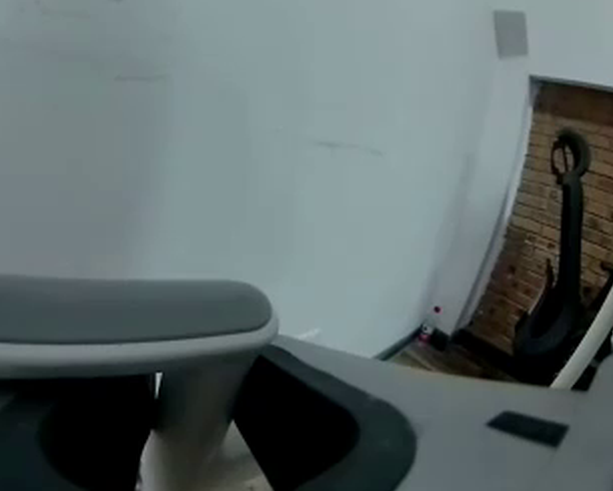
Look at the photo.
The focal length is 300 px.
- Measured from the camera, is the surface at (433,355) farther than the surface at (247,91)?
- yes
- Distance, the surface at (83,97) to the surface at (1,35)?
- 11.8 centimeters
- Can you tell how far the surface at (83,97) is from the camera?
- 24.5 centimeters
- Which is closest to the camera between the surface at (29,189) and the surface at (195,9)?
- the surface at (29,189)
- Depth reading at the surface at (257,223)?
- 52.8 centimeters
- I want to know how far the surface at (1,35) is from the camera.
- 14.9 centimeters
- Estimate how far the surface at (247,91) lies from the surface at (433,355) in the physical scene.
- 164.3 centimeters
